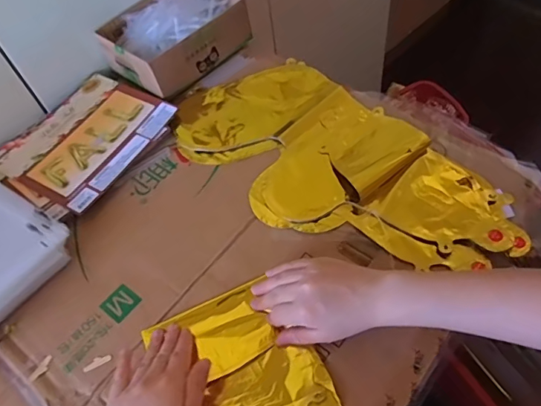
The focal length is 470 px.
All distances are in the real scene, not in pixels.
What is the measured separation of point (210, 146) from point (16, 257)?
25.7 centimetres

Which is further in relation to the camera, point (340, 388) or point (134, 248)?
point (134, 248)

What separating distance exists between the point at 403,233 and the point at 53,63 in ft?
1.85

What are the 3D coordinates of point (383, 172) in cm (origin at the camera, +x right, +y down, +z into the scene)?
(13.5, -3.7, 55.3)

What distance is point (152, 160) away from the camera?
620 millimetres

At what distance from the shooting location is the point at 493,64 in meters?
1.89

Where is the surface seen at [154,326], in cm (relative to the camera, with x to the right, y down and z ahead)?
(-11.8, 12.7, 48.8)

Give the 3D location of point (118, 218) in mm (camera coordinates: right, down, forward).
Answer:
(-181, 19, 574)

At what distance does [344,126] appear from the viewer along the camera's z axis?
60.4 cm

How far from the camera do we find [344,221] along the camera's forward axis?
52.9 cm

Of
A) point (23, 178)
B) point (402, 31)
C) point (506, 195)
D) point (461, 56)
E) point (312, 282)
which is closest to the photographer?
point (312, 282)

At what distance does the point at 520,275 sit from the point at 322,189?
241 millimetres

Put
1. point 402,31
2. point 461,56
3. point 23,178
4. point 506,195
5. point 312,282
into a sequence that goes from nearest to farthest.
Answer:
point 312,282
point 506,195
point 23,178
point 402,31
point 461,56

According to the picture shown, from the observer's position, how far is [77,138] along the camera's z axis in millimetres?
641

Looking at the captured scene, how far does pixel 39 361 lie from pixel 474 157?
0.54 meters

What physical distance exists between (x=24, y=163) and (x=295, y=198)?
0.35 metres

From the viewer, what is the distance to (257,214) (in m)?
0.55

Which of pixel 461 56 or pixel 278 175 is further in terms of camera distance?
pixel 461 56

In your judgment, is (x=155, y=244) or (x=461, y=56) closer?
(x=155, y=244)

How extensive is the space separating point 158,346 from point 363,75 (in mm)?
1352

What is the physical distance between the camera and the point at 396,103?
628mm

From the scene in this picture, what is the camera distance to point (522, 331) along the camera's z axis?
1.251ft

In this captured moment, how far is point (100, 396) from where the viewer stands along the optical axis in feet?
1.51
